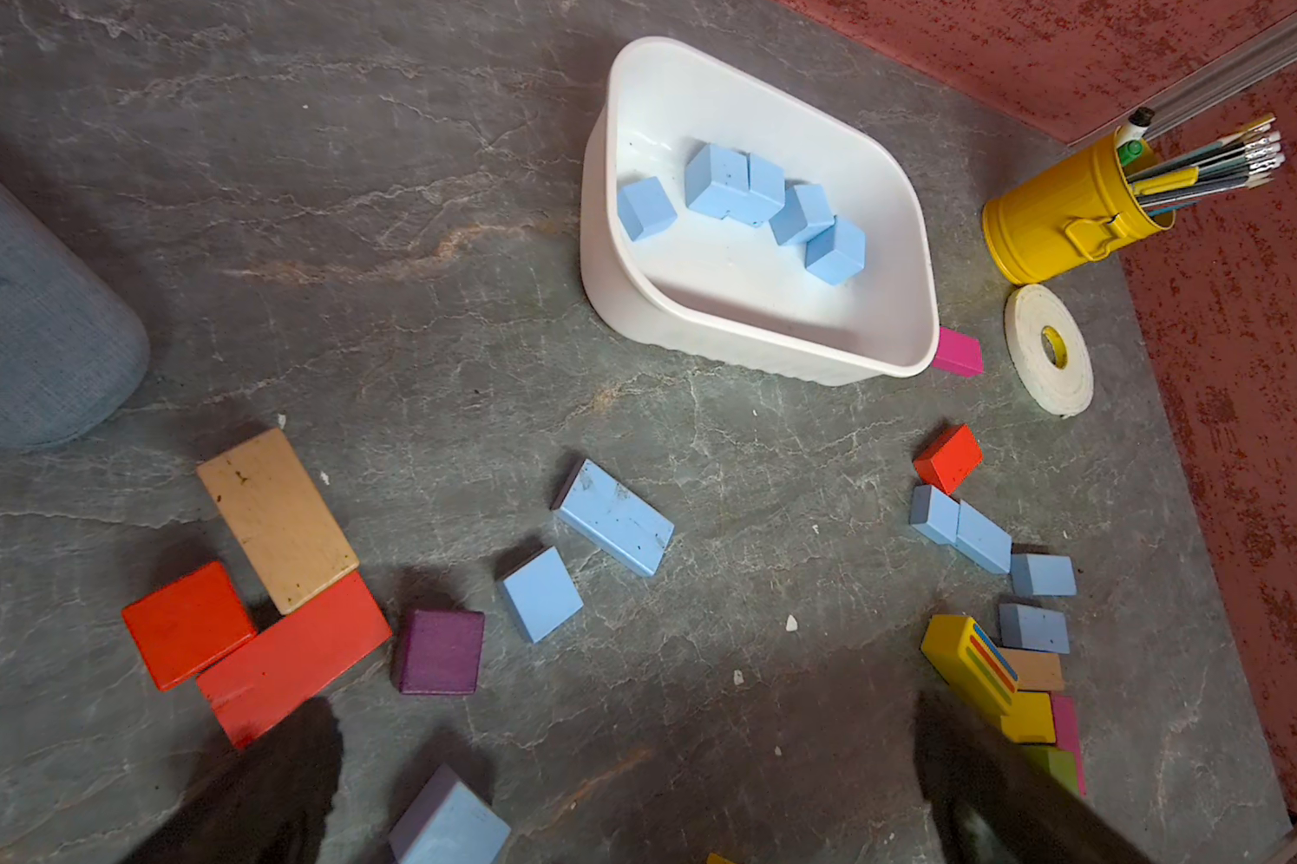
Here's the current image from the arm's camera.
- If each object's y is its pixel distance from the top edge of the image, which is nearer zero, the blue brick at column 597, row 505 or the purple cube at column 435, row 667?
- the blue brick
- To drag a selection box from the center of the magenta block at column 956, row 349 to the center of the blue brick at column 597, row 505 in top-origin pixel coordinates, would the y displacement be negative or positive?
- positive
- If a hand at the photo's centre retreats from the magenta block at column 956, row 349, does it go left or right?
- left
- Which way in the image should the magenta block at column 956, row 349 be dragged so it ends up nearer the blue brick at column 597, row 505, right or left?
- left
- If the magenta block at column 956, row 349 were put where the purple cube at column 435, row 667 is and the purple cube at column 435, row 667 where the magenta block at column 956, row 349 is, would the purple cube at column 435, row 667 be moving toward the camera?
- no
- In the OpenGL convention, where the camera looks down the negative z axis, which object has a z value nearer to zero, the magenta block at column 956, row 349 or the blue brick at column 597, row 505?
- the blue brick
